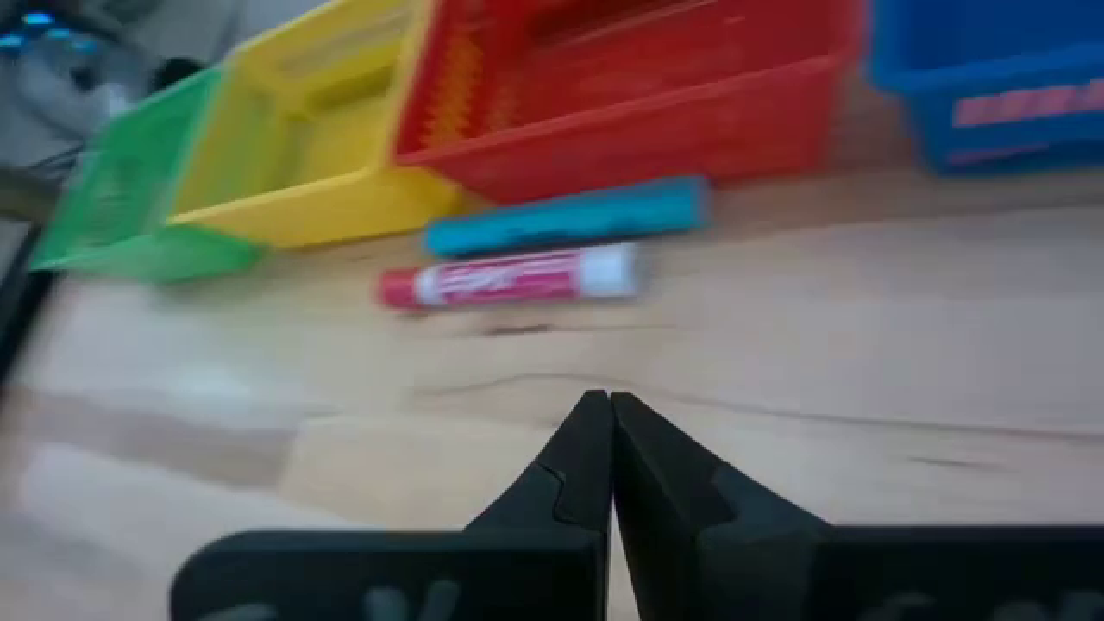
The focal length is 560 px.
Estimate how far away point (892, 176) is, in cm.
17.2
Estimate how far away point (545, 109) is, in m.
0.253
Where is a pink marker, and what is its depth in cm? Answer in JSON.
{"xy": [589, 273], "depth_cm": 19.4}
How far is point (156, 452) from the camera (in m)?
0.313
